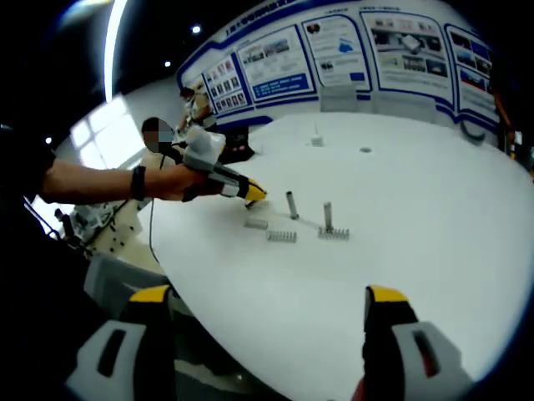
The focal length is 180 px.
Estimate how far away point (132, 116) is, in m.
2.729
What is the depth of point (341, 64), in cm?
142.1
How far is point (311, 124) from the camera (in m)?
0.816
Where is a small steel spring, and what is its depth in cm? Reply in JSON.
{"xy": [273, 236], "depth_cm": 31.2}
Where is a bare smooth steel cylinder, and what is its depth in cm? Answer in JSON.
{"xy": [288, 194], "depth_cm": 30.7}
